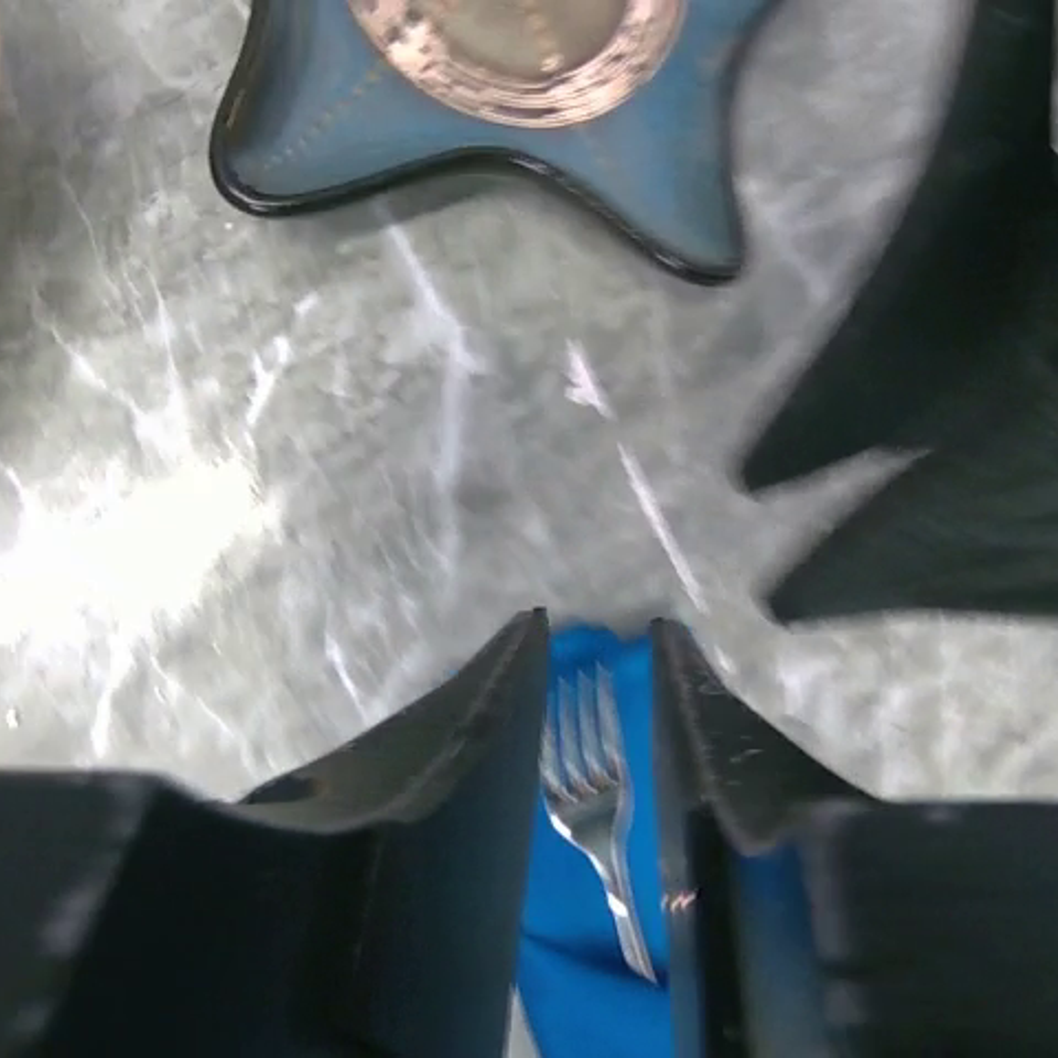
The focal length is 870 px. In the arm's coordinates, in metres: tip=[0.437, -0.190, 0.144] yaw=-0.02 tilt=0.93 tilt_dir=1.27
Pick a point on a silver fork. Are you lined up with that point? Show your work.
Silver fork: at (587, 799)
Where the gripper would land, going straight down: (473, 590)
Offset right in the picture ≈ 0.034 m
Offset up in the picture ≈ -0.065 m
Picture right, in the arm's axes = (cos(yaw), sin(yaw)) = (cos(-0.02), sin(-0.02)) = (1.000, -0.020)
Picture up, in the arm's axes = (-sin(yaw), cos(yaw)) = (0.020, 1.000)
Move = offset right · picture right + offset up · picture up = 0.034 · (1.000, -0.020) + (-0.065) · (0.020, 1.000) = (0.033, -0.066) m
Target = tip + move = (0.437, -0.190) + (0.033, -0.066) = (0.470, -0.256) m
Length of the move = √(0.033² + (-0.066)²) = 0.074 m
Lined up (within 0.02 m)? 0.074 ≥ 0.02, so no
